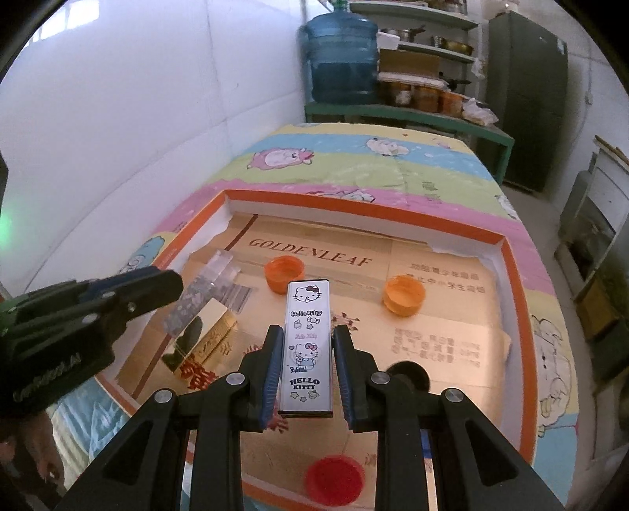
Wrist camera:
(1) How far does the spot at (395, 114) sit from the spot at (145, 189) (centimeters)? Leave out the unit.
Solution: 80.3
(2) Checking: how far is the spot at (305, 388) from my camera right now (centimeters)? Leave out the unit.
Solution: 10.2
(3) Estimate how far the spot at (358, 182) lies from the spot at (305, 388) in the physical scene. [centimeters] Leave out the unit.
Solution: 27.6
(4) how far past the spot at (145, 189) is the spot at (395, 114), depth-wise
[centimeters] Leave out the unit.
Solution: 42.9
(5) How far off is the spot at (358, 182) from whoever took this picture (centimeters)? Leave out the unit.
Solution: 30.7
